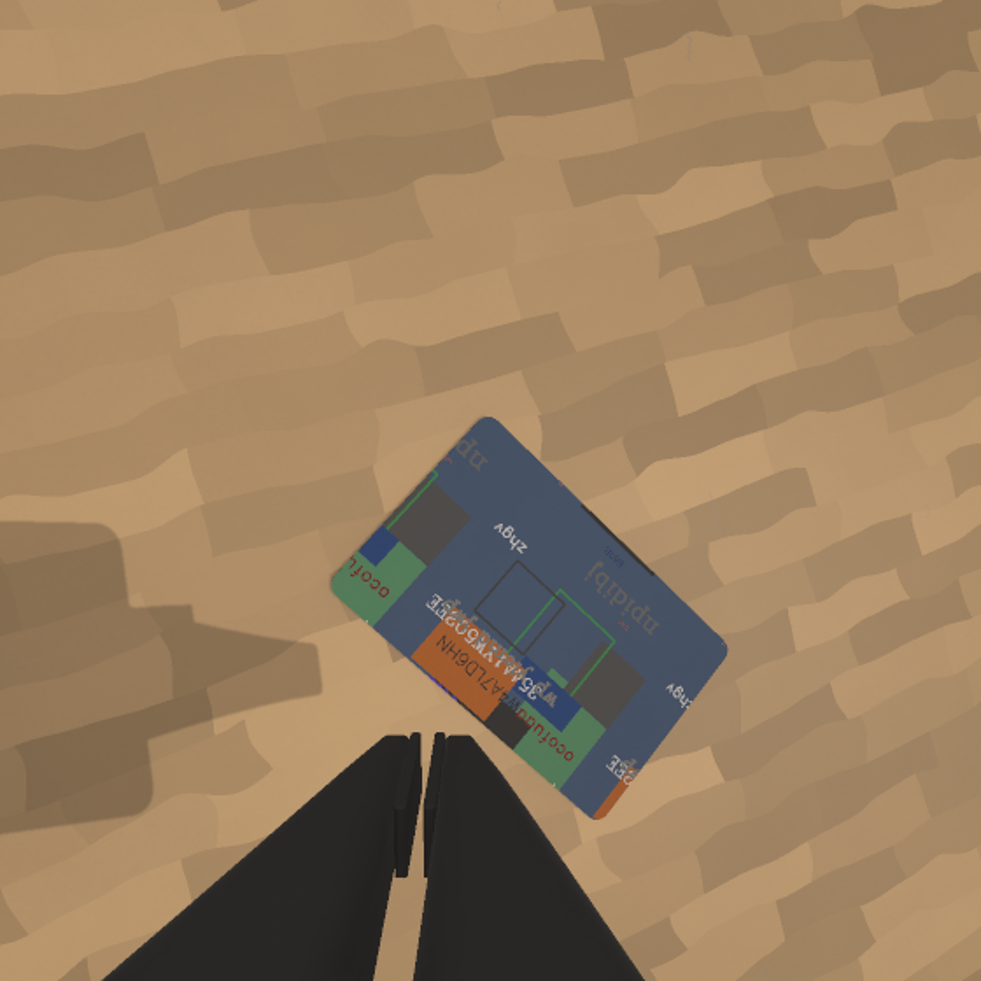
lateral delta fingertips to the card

Right: 0.020m.

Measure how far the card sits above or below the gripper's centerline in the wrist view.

Up: 0.009m.

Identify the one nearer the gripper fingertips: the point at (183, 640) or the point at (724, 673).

The point at (183, 640).

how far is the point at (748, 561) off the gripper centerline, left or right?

Right: 0.077m.

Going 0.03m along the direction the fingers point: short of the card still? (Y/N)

Y.

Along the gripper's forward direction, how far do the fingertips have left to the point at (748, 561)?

0.063m.

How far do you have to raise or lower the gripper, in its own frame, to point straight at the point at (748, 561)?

Up: 0.019m.

